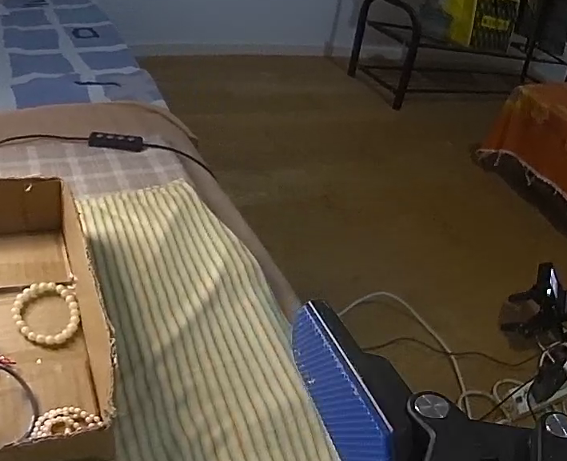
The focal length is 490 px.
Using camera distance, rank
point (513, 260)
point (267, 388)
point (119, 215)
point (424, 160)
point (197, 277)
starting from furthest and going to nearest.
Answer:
point (424, 160) > point (513, 260) > point (119, 215) > point (197, 277) > point (267, 388)

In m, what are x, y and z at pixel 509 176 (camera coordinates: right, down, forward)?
(0.772, -0.152, 1.530)

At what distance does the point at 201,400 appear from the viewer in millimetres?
353

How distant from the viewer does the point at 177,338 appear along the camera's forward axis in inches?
15.23

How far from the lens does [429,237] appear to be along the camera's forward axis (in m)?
1.20

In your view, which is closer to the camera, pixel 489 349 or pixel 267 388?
pixel 267 388

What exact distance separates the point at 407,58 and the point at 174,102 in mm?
867

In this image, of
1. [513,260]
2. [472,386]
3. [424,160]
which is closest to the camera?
[472,386]

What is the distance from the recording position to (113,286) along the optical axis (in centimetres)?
41.0

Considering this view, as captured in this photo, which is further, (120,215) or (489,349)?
(489,349)

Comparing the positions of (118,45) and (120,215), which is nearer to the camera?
(120,215)

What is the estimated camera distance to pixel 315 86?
183.4 cm

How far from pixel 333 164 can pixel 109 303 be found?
1065mm

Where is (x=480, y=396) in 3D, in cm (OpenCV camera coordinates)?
(38.1, 30.4, 82.9)

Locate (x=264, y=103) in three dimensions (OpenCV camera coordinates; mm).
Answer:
(-56, -420, 1618)

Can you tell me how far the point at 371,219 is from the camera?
1209 mm

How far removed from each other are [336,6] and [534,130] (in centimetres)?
110.0

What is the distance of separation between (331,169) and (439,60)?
133.6 centimetres

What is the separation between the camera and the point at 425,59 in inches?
88.97

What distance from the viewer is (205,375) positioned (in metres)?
0.37

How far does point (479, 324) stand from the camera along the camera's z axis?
3.231 feet

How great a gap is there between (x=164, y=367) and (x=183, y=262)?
0.389ft

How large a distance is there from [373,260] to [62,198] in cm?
78.1
